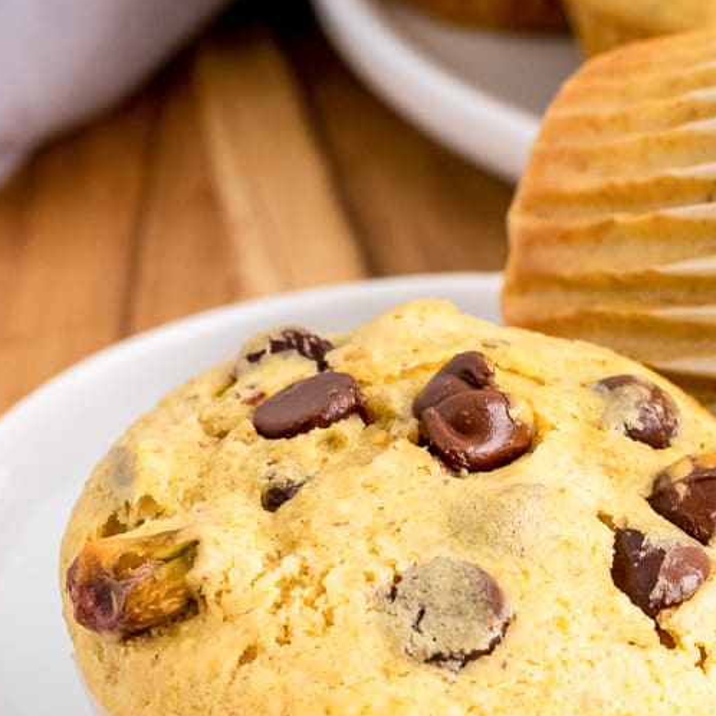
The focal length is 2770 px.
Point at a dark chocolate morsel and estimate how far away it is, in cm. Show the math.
Location: (446, 613)
Opposite edges: (381, 606), (511, 618)
Apparent size = √((511 − 381)² + (618 − 606)²) = 131 px
Physical size ≈ 1.2 cm
Depth = focal length × physical size ÷ apparent size = 2770 × 1.2 ÷ 131 = 25.4 cm
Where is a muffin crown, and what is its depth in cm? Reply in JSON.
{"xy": [439, 578], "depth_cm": 25.8}
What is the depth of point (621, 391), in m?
0.28
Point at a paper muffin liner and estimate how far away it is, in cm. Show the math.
Location: (649, 200)
Opposite edges: (610, 345), (693, 32)
Apparent size = √((693 − 610)² + (345 − 32)²) = 324 px
Physical size ≈ 3.7 cm
Depth = focal length × physical size ÷ apparent size = 2770 × 3.7 ÷ 324 = 31.6 cm
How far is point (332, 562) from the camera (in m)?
0.26
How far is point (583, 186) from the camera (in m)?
0.32
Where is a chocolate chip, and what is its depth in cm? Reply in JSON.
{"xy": [712, 499], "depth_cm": 26.8}
